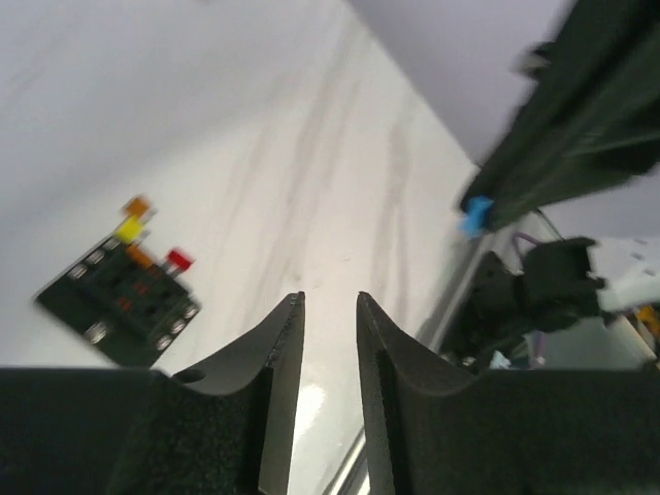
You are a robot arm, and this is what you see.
point (163, 318) z distance from camera: 280 mm.
point (187, 124) range from camera: 369 mm.
point (321, 93)/point (125, 292) closer to camera: Point (125, 292).
lens-to-point (530, 28) distance: 534 mm.
